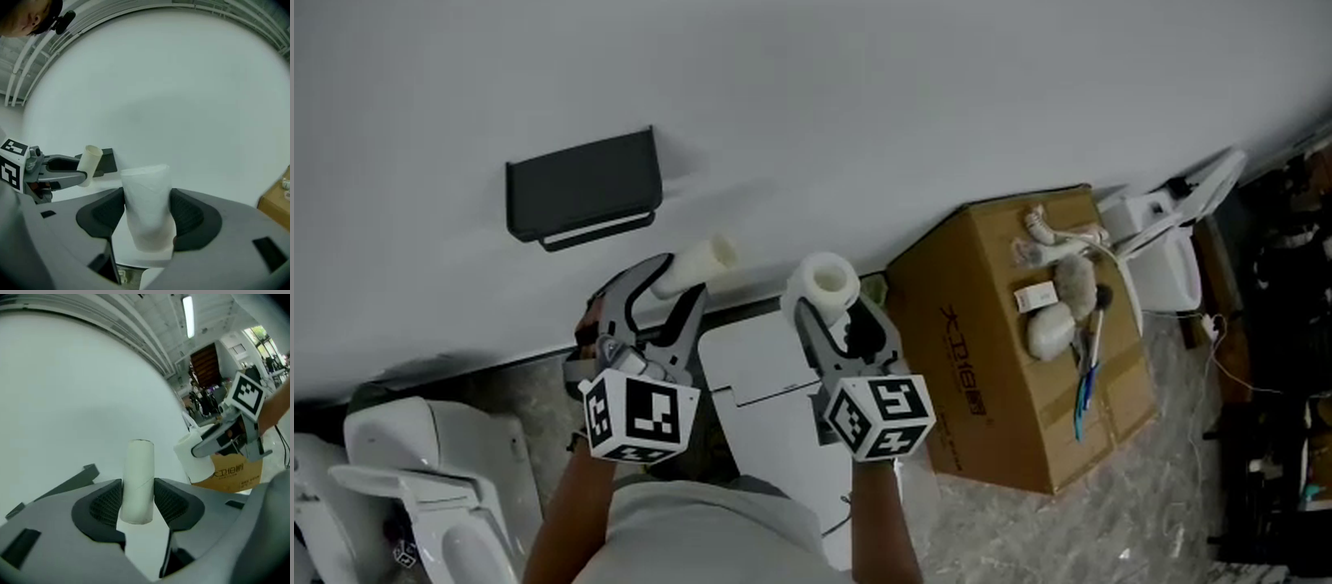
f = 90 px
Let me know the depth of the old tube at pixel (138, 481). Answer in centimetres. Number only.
10.5

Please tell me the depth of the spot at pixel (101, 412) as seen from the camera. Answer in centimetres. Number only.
26.8

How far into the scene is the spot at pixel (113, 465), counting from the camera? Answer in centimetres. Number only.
25.0

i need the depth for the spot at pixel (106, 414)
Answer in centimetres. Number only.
28.3

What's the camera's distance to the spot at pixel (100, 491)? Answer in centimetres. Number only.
7.1

